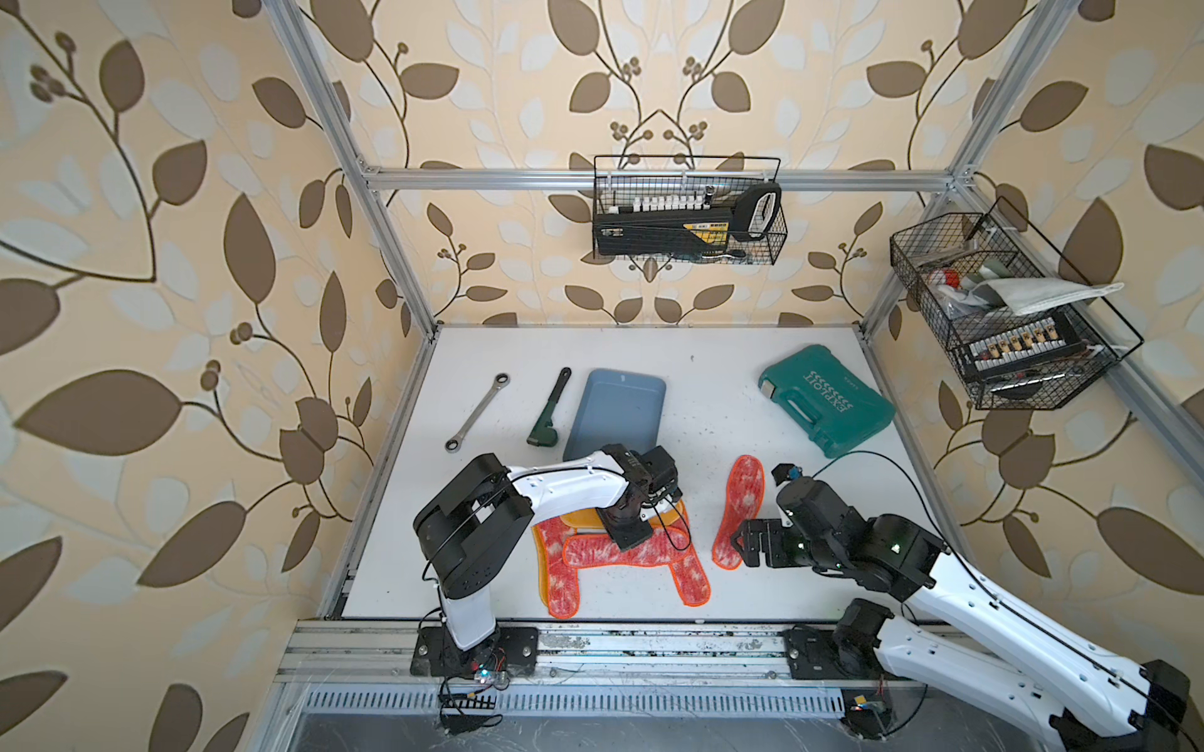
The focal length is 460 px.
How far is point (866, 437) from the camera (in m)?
0.967
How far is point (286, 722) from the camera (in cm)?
69.7
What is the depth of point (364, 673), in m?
0.740
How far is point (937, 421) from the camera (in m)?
1.008
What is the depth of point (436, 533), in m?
0.485
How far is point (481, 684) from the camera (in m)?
0.720
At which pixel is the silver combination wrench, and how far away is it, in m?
(453, 445), 1.002 m
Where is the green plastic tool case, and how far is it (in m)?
(842, 413), 0.999 m
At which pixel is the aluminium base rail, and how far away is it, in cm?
(586, 668), 74.3 cm
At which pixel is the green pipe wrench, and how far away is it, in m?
(544, 433), 1.011 m
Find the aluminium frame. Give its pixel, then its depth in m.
(420, 315), 1.206 m
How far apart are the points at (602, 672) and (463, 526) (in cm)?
45.3
